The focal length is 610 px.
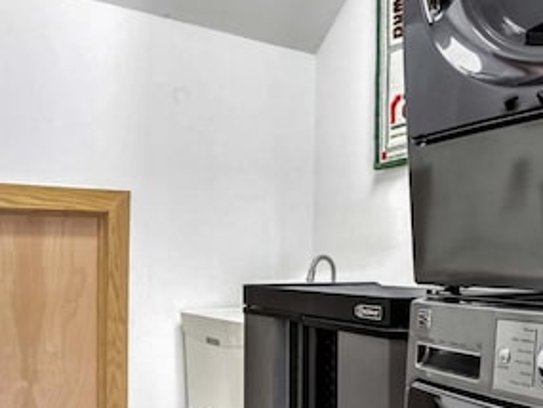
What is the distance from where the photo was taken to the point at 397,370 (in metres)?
1.34

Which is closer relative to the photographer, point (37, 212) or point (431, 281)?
point (431, 281)

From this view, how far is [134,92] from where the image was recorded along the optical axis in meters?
2.60

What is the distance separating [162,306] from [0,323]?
0.60 m

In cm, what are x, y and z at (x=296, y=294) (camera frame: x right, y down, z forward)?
(7, 26, 172)

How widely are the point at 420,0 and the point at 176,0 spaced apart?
64.9 inches

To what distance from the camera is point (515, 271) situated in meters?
0.94

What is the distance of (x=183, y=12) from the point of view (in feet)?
8.84

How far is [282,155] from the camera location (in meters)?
2.92

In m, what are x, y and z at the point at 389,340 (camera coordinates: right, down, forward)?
(0.27, 0.31, 1.35)

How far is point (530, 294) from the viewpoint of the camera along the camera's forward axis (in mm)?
1052

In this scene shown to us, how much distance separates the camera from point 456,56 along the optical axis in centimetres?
109

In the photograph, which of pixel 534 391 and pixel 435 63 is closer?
pixel 534 391

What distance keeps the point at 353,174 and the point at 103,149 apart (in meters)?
1.02

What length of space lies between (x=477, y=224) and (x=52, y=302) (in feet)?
6.28

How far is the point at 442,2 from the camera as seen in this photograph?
1.14 m

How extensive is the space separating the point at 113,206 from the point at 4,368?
732mm

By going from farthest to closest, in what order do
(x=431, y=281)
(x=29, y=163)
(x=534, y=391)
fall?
(x=29, y=163) > (x=431, y=281) > (x=534, y=391)

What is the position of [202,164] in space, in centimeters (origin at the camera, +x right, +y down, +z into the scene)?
(-29, -16, 273)

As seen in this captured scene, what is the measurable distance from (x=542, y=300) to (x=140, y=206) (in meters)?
1.88

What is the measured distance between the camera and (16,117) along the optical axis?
7.75 ft

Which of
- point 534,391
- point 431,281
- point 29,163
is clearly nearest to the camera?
point 534,391
